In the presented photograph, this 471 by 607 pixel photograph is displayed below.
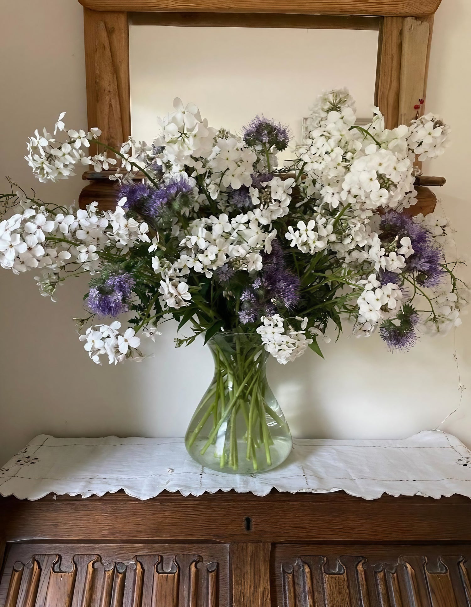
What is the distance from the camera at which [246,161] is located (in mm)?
619

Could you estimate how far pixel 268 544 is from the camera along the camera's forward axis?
2.31 ft

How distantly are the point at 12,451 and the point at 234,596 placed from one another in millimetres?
667

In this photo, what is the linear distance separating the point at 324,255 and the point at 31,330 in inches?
27.7

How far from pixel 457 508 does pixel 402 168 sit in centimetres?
60

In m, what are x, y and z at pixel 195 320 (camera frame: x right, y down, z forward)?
(-0.10, 0.04, 1.06)

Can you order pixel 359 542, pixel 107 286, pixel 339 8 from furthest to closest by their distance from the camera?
pixel 339 8, pixel 359 542, pixel 107 286

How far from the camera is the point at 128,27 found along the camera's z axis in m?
0.90

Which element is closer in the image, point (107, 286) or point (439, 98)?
point (107, 286)

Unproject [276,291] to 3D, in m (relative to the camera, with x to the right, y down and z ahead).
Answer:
(0.06, -0.02, 0.64)

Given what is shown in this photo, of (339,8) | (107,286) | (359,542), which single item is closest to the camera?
(107,286)

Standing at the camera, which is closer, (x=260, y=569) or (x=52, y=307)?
(x=260, y=569)

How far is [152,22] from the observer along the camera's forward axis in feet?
2.95

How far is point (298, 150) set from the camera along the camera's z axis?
728 millimetres

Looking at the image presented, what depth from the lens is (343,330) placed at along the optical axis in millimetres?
1014

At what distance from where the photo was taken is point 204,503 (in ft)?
2.44

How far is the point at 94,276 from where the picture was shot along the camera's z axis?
2.69 feet

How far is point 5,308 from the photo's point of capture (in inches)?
39.1

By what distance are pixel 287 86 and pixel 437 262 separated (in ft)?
1.71

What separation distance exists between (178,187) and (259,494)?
54cm

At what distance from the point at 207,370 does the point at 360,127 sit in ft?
2.07

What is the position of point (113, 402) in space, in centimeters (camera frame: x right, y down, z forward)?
(-29, 24, 104)
